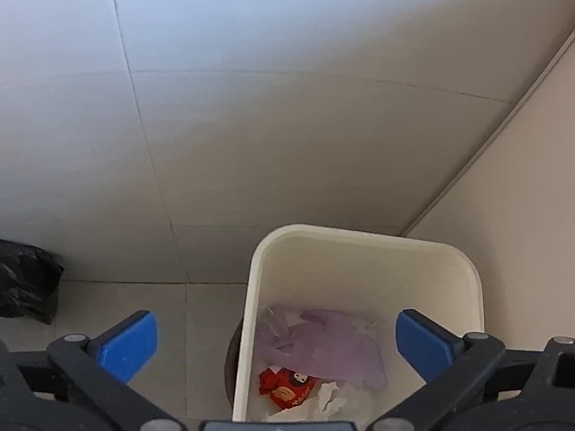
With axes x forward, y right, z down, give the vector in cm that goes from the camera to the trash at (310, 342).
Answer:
[49.3, 3.6, 15.3]
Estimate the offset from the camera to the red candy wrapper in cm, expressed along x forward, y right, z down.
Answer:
[47.3, 0.5, 20.9]
